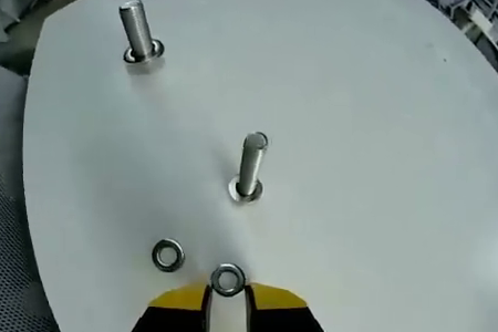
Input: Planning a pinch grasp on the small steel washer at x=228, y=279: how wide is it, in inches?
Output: Roughly 0.8 in
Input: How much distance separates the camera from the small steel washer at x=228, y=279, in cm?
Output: Roughly 12.4 cm
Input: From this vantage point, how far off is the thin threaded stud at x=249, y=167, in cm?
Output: Roughly 10.2 cm
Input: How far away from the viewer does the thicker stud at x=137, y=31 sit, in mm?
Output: Roughly 150 mm
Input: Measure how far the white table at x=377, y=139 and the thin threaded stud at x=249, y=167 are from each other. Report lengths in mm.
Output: Roughly 131 mm
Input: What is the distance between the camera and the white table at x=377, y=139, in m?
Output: Roughly 0.156 m
